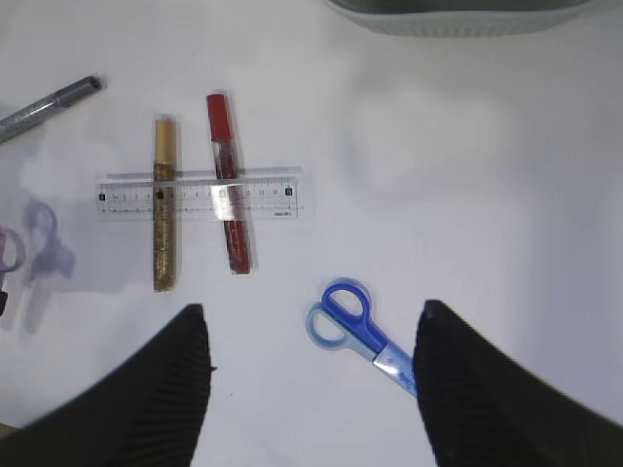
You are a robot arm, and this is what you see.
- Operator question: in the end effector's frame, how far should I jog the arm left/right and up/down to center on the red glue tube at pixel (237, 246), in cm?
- Left 4.9 cm, down 9.1 cm
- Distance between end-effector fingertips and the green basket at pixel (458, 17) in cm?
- Around 15.7 cm
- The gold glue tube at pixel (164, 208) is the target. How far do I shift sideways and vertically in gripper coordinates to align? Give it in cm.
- Left 10.5 cm, down 7.1 cm
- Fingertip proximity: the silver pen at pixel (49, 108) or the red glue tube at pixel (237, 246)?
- The red glue tube
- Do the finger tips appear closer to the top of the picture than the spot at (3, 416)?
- Yes
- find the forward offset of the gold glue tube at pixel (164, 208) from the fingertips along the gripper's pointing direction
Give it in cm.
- Around 23.3 cm
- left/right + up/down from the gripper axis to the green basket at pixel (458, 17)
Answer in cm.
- Right 6.8 cm, up 6.5 cm
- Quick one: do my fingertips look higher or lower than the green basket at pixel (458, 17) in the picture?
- Lower
